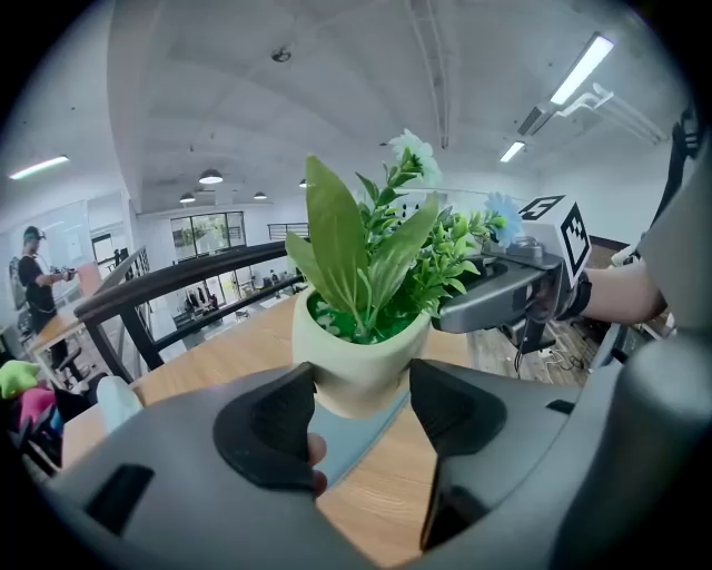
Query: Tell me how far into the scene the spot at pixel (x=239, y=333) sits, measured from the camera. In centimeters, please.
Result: 52.8 cm
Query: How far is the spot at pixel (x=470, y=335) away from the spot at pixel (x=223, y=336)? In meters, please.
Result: 2.103 m
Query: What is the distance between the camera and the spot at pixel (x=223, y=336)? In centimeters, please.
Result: 49.9 cm
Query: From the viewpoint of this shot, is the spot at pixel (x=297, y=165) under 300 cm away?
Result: no
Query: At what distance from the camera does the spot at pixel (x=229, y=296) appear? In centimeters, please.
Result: 662.1 cm
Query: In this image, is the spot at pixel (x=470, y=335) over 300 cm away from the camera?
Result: no
